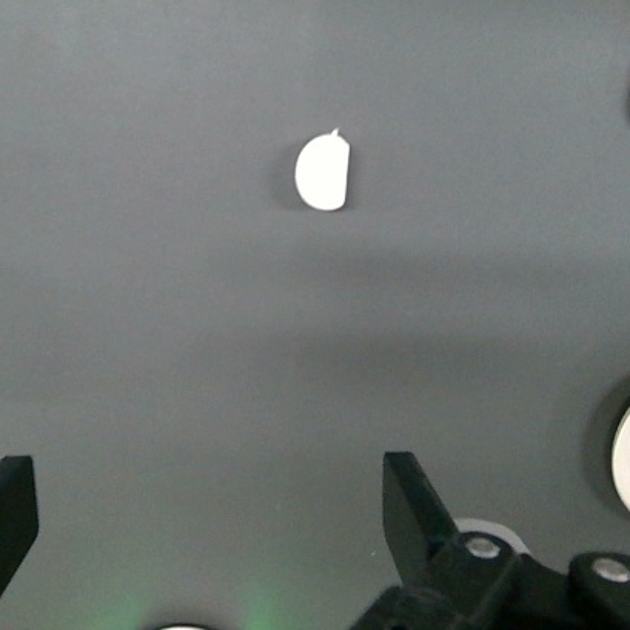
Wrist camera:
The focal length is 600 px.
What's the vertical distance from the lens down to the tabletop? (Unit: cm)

53.9 cm.

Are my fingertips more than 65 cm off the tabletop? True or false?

False.

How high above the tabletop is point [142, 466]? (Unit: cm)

0.0 cm.

